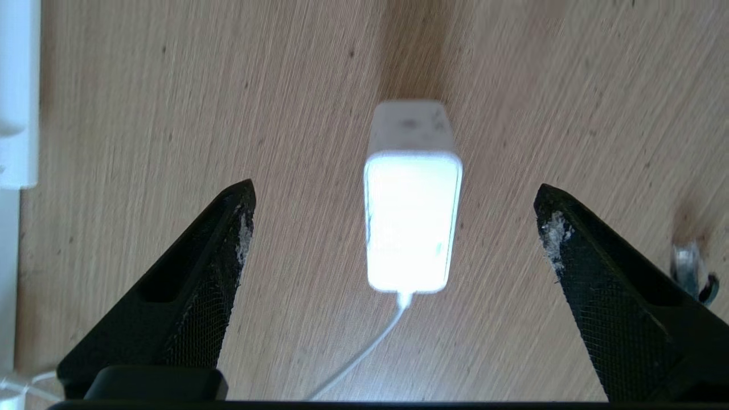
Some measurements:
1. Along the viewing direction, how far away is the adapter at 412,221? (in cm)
About 10.7 cm
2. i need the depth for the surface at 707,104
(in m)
About 0.145 m
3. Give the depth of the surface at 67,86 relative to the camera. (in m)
About 0.161 m
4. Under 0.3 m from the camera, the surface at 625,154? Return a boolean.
True
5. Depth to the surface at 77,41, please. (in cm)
About 15.5 cm
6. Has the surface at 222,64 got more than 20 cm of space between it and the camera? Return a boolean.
False
